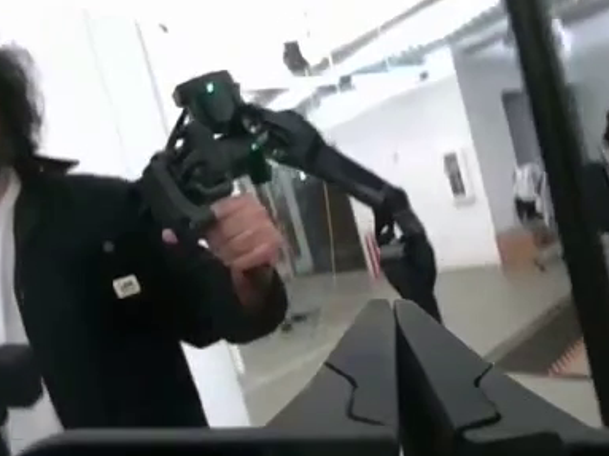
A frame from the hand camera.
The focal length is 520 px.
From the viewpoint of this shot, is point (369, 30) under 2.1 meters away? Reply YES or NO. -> NO
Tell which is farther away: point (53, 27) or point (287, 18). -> point (287, 18)
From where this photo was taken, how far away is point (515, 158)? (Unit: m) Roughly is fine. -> about 5.5 meters
